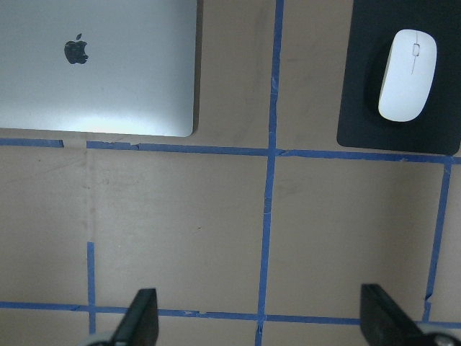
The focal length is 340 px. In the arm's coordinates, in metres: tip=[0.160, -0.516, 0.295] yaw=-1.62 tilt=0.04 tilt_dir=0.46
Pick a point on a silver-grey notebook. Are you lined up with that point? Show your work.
Silver-grey notebook: at (106, 66)
Going straight down, the gripper lands at: (245, 197)
Error right in the image ≈ -0.176 m
Error up in the image ≈ 0.177 m
Image right, in the arm's axes = (cos(yaw), sin(yaw)) = (cos(-1.62), sin(-1.62)) = (-0.049, -0.999)
Image up, in the arm's axes = (-sin(yaw), cos(yaw)) = (0.999, -0.049)
Move = error right × image right + error up × image up = -0.176 × (-0.049, -0.999) + 0.177 × (0.999, -0.049) = (0.185, 0.167) m
New position = tip + move = (0.160, -0.516) + (0.185, 0.167) = (0.345, -0.349) m
Distance to move = √(0.185² + 0.167²) = 0.249 m
Lined up (within 0.02 m)? 0.249 ≥ 0.02, so no
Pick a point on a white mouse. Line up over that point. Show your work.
White mouse: at (410, 68)
Going straight down, the gripper lands at: (245, 197)
Error right in the image ≈ 0.204 m
Error up in the image ≈ 0.160 m
Image right, in the arm's axes = (cos(yaw), sin(yaw)) = (cos(-1.62), sin(-1.62)) = (-0.049, -0.999)
Image up, in the arm's axes = (-sin(yaw), cos(yaw)) = (0.999, -0.049)
Move = error right × image right + error up × image up = 0.204 × (-0.049, -0.999) + 0.160 × (0.999, -0.049) = (0.150, -0.212) m
New position = tip + move = (0.160, -0.516) + (0.150, -0.212) = (0.310, -0.728) m
Distance to move = √(0.150² + (-0.212)²) = 0.260 m
Lined up before moving (within 0.02 m)? 0.260 ≥ 0.02, so no
